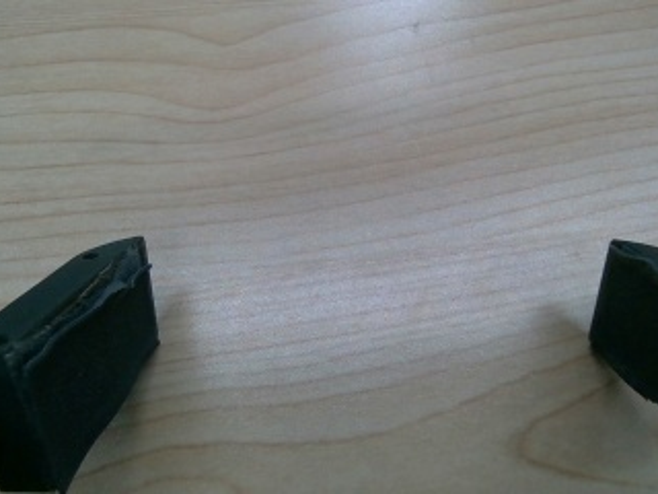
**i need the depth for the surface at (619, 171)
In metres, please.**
0.142 metres

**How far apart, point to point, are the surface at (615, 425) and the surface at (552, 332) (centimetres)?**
2.6 centimetres

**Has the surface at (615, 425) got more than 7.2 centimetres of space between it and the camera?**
yes

